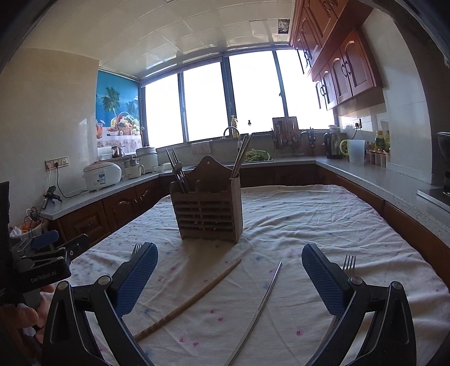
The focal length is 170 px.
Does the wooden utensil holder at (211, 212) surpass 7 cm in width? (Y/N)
Y
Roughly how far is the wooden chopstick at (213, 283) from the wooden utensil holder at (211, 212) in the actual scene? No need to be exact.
15 cm
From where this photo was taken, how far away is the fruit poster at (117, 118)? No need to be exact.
175 cm
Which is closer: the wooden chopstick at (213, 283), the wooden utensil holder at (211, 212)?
the wooden chopstick
